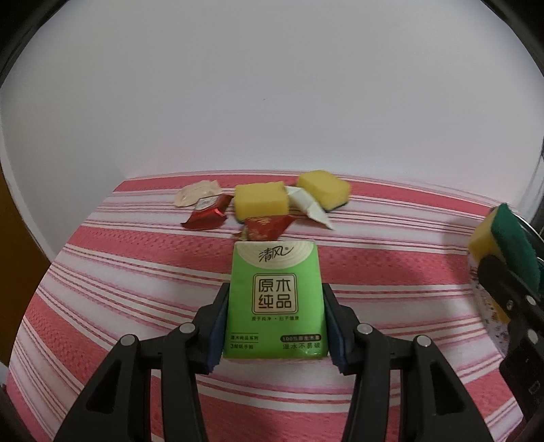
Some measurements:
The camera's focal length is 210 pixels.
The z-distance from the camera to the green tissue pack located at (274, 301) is 92 mm.
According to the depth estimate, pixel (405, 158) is 332 mm from the camera.
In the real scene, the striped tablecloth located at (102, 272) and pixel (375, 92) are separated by 498 mm, point to point.
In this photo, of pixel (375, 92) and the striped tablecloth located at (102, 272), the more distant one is pixel (375, 92).
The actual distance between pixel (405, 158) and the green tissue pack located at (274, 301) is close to 395 mm.
